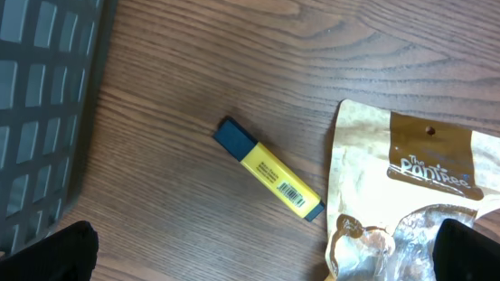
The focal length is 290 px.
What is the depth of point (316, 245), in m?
0.28
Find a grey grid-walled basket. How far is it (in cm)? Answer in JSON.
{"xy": [31, 12], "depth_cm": 15.2}
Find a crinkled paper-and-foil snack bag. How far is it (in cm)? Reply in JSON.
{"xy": [423, 171], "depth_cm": 22.4}
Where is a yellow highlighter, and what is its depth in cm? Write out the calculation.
Position in the image: (238, 142)
Edge pixels: (220, 126), (318, 214)
Size in pixels = √((318 - 220)² + (214 - 126)²) = 132 px
Real size ≈ 11.5 cm
Distance = focal length × real size / size in pixels = 290 × 11.5 / 132 = 25.3 cm
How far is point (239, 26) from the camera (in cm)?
25.4
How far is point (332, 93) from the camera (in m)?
0.26
